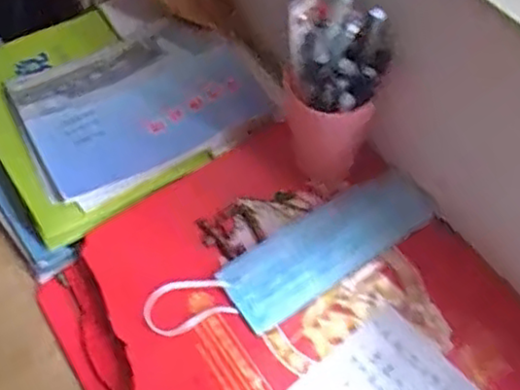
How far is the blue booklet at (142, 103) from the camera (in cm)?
62.8
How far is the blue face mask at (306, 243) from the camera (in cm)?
53.7
